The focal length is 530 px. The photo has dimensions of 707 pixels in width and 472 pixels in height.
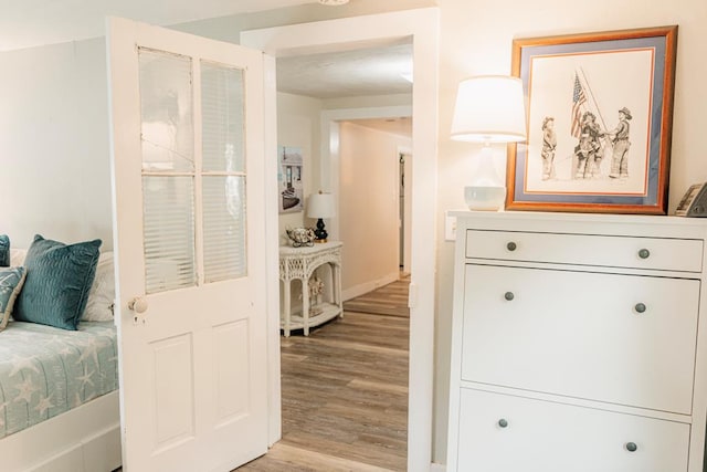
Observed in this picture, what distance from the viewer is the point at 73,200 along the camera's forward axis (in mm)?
3410

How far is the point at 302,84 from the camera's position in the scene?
4906 mm

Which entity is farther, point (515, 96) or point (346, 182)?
point (346, 182)

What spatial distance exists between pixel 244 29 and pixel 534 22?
1.41m

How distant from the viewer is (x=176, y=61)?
7.52ft

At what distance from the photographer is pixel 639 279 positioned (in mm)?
1735

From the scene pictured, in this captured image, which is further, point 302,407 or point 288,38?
point 302,407

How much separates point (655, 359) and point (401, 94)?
4318 millimetres

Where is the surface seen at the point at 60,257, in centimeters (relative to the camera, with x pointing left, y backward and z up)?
(150, -271, -11)

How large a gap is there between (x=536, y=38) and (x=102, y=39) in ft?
8.25

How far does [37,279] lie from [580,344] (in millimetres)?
2598

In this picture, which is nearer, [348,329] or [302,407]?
[302,407]

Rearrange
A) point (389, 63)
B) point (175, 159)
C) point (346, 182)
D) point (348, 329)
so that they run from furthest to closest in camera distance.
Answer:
point (346, 182)
point (348, 329)
point (389, 63)
point (175, 159)

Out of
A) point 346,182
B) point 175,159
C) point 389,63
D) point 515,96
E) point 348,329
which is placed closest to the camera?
point 515,96

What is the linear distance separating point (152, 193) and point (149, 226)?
0.14 metres

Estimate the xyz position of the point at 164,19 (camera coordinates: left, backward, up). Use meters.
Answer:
(1.01, -2.83, 1.15)

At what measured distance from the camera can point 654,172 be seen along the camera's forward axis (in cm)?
199

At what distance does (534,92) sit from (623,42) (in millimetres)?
353

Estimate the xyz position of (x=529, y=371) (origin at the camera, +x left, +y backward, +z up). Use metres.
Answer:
(-0.63, -1.90, -0.49)

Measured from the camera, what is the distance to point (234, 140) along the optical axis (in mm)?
2551

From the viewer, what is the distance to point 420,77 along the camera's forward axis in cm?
232

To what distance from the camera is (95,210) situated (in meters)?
3.32

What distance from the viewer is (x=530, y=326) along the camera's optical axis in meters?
1.89
